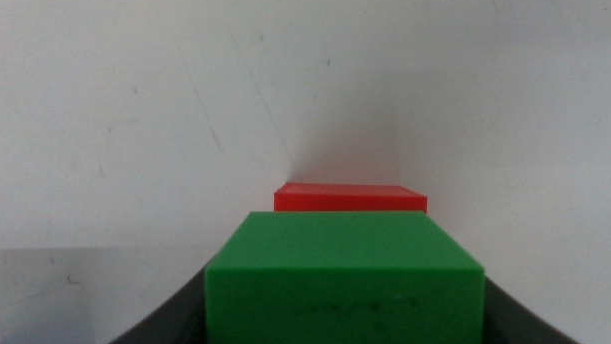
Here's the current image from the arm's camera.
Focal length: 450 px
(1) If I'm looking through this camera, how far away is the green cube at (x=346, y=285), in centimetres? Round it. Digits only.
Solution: 9
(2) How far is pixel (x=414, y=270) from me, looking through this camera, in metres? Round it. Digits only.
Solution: 0.09
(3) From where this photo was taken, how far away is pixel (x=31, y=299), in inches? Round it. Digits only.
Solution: 8
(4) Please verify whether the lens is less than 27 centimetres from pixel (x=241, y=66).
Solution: yes
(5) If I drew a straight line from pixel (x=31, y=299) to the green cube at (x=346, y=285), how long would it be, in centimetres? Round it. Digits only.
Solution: 18
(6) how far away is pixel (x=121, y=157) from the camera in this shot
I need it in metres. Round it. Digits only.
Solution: 0.20
